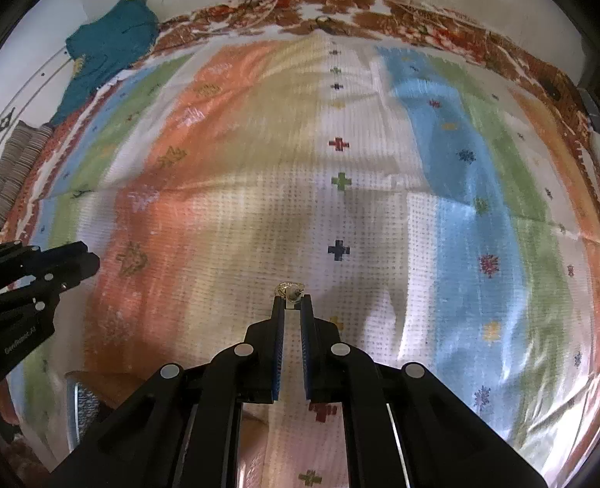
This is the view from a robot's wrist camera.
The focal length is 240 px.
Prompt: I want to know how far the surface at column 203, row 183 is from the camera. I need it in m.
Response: approximately 0.200 m

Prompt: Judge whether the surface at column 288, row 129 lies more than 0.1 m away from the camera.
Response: yes

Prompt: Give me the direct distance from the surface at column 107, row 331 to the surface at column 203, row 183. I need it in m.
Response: approximately 0.169 m

